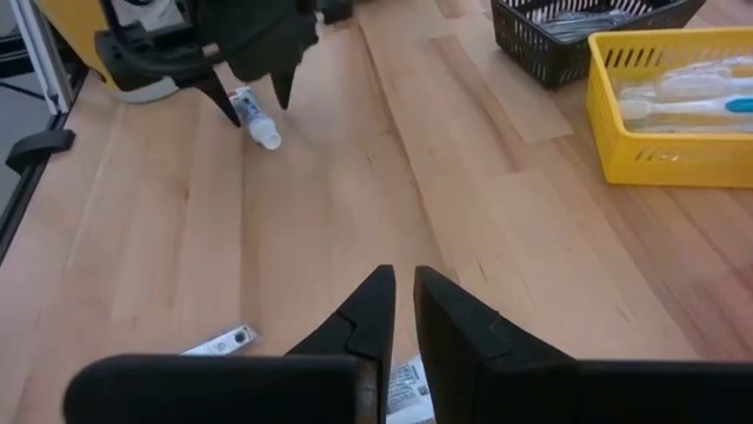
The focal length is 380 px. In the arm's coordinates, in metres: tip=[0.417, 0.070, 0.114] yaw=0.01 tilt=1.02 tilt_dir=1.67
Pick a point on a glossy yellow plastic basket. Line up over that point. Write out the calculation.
Glossy yellow plastic basket: pixel (671, 147)
Where the gripper would land: (425, 386)
Error right in the image ≈ 0.156 m
Error up in the image ≈ 0.117 m
Image right, in the arm's axes = (cos(yaw), sin(yaw)) = (cos(0.01), sin(0.01)) = (1.000, 0.010)
Image up, in the arm's axes = (-sin(yaw), cos(yaw)) = (-0.010, 1.000)
Move = error right * image right + error up * image up = 0.156 * (1.000, 0.010) + 0.117 * (-0.010, 1.000) = (0.155, 0.119) m
Target = tip + move = (0.417, 0.070) + (0.155, 0.119) = (0.572, 0.189) m
Distance to move = sqrt(0.155^2 + 0.119^2) = 0.195 m
Already lined up (within 0.02 m)? 0.195 >= 0.02, so no
